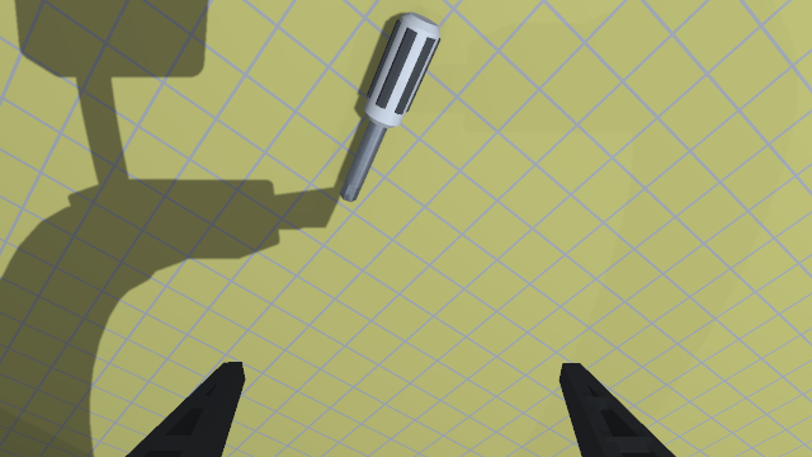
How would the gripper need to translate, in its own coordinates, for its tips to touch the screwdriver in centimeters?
left by 0.5, up by 3.2 and forward by 14.9
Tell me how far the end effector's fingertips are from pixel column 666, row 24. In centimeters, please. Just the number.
21.9
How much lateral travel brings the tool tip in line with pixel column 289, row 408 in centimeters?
left by 8.7
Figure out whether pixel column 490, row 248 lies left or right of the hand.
right
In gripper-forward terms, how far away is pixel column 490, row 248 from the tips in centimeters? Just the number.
17.5
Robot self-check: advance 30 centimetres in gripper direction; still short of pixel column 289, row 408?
No
